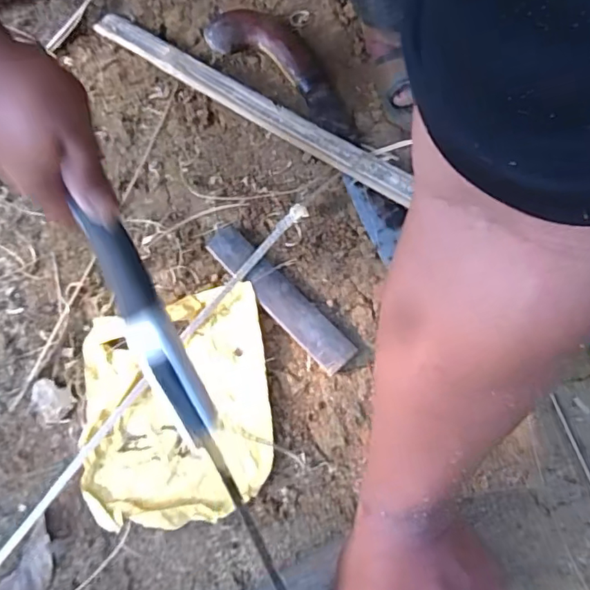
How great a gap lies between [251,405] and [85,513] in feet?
0.521

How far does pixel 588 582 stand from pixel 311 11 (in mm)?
589

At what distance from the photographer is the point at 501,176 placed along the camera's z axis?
0.159 metres

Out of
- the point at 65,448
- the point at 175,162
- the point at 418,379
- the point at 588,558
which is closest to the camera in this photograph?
the point at 418,379

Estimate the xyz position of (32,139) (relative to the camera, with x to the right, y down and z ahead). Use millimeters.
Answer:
(-159, -95, 325)

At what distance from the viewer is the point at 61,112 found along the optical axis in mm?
322

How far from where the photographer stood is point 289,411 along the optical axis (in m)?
0.461

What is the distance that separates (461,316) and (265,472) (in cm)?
28.7

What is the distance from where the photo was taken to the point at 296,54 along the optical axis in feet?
1.721

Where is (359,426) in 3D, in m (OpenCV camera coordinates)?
(0.054, 0.108, 0.453)

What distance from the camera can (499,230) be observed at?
0.621 ft

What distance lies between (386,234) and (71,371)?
0.302 m

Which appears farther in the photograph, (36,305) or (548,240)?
(36,305)

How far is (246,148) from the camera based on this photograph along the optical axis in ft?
1.748

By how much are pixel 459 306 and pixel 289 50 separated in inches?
15.96

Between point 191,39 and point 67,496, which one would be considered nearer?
point 67,496

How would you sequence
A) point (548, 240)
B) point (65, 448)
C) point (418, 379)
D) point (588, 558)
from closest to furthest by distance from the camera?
point (548, 240) → point (418, 379) → point (588, 558) → point (65, 448)

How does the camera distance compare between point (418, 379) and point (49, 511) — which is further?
point (49, 511)

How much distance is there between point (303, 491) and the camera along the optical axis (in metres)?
0.454

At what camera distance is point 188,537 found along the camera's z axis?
45.3cm

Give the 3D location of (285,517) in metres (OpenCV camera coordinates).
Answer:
(-0.007, 0.177, 0.446)

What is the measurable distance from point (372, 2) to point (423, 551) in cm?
48.1

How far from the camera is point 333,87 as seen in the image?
535 millimetres
